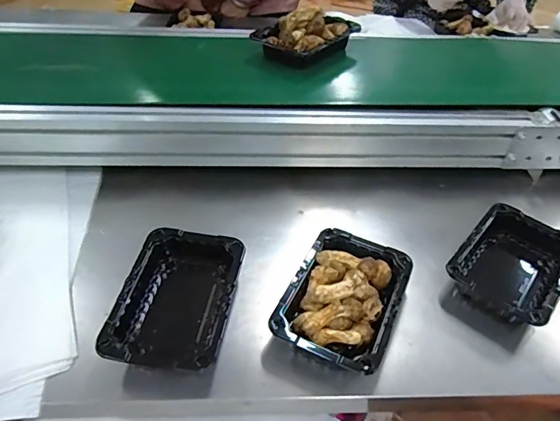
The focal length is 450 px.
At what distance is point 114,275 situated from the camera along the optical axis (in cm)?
60.7

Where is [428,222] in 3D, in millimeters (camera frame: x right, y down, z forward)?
(241, 20, 735)

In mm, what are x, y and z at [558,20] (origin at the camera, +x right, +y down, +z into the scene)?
(803, -548, 1307)

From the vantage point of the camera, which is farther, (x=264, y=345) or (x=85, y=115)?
(x=85, y=115)

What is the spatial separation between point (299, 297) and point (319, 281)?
0.03 m

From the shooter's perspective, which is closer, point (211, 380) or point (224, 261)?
point (211, 380)

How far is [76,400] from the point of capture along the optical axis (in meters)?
0.48

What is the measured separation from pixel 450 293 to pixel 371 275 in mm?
116

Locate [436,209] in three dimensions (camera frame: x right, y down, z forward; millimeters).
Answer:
(261, -1, 754)

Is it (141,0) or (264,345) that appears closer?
(264,345)

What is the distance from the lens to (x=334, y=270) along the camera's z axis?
0.55 metres

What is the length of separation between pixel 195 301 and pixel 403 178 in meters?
0.40

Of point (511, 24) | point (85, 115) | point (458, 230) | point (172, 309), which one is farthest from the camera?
point (511, 24)

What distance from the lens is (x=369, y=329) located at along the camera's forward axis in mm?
521

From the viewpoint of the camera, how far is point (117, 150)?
27.06 inches

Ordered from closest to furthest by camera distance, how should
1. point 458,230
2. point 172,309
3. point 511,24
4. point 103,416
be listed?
1. point 103,416
2. point 172,309
3. point 458,230
4. point 511,24

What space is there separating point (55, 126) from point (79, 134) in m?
0.03

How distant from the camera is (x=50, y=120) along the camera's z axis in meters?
0.65

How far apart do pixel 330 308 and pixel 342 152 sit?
30.1 centimetres

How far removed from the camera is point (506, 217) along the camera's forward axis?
2.199 ft

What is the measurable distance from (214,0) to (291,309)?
3.604ft

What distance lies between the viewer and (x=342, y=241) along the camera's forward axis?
606mm

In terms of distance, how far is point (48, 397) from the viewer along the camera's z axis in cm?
47.0
